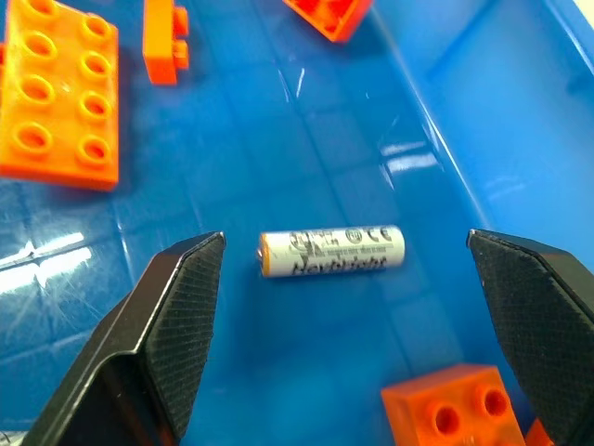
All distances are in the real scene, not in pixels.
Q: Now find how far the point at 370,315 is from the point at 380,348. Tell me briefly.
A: I get 0.4 inches.
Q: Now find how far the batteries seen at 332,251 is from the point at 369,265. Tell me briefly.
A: I get 0.6 inches.
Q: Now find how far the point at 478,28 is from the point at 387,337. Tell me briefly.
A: I get 4.4 inches.
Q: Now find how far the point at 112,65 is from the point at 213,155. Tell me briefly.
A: I get 1.7 inches.
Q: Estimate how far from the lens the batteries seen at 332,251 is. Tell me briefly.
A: Approximately 4.5 inches.
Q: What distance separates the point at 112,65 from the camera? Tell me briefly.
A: Maybe 4.7 inches.
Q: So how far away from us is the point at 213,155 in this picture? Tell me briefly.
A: The point at 213,155 sits about 5.2 inches away.
